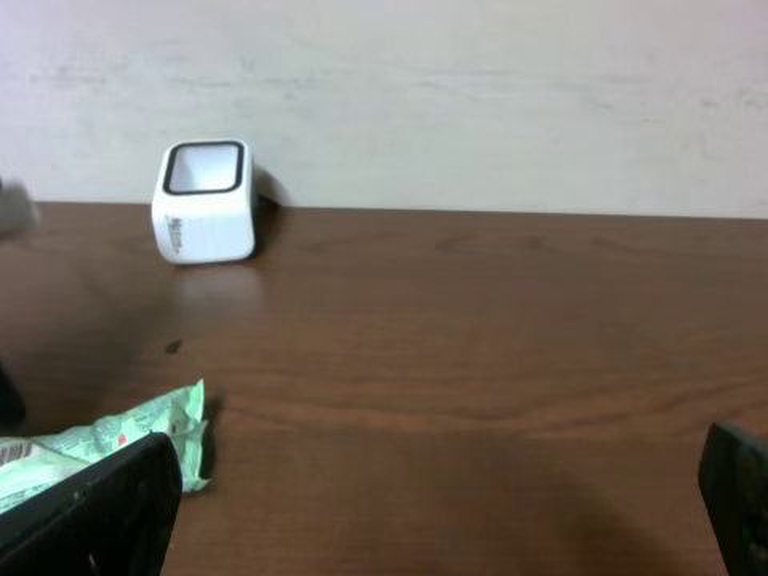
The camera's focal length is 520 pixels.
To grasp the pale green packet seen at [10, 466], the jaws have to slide left.
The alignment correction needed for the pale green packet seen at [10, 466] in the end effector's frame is 21.2 cm left and 11.9 cm down.
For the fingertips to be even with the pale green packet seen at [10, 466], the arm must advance 12.4 cm.
